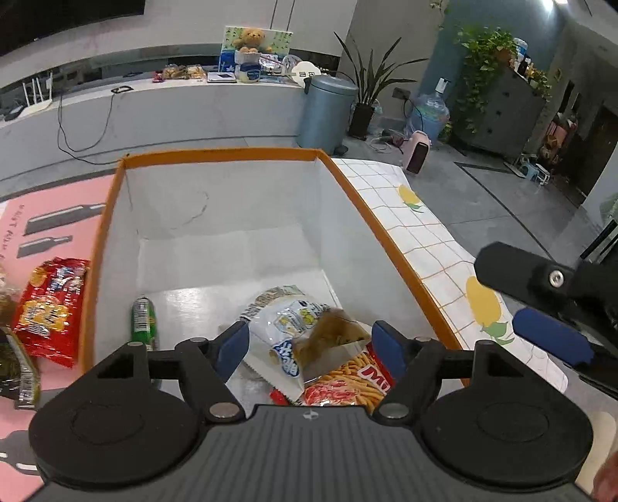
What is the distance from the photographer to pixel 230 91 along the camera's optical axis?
1175 millimetres

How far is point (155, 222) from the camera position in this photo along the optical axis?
28.2 cm

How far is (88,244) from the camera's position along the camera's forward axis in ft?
0.886

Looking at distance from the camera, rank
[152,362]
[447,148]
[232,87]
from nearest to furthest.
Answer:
[152,362], [232,87], [447,148]

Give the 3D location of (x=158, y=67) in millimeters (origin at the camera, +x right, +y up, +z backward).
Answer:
(-827, 1036, -1139)

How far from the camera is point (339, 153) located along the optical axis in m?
1.470

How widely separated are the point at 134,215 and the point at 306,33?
64.02 inches

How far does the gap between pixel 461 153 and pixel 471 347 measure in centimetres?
244.1

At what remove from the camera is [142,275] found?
0.264m

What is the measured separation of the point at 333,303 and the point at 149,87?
1351 millimetres

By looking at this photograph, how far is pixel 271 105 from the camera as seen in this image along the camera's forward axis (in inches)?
51.85

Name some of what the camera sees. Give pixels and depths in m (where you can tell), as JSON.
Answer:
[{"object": "pink mat", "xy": [50, 201]}, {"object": "orange-rimmed white box", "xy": [386, 236], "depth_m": 0.217}, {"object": "red snack packet", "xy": [50, 309]}, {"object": "white-and-green snack bag", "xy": [288, 328], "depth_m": 0.203}, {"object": "green tube", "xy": [143, 321], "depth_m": 0.212}]

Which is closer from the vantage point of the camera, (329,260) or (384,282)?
(384,282)

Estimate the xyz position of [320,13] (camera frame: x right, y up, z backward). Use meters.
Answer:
(0.055, 1.407, -1.203)

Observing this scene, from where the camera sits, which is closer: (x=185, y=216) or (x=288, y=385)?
(x=288, y=385)

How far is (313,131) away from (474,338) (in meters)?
1.306

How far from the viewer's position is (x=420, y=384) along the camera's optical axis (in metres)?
0.069

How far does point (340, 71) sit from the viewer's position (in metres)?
1.555
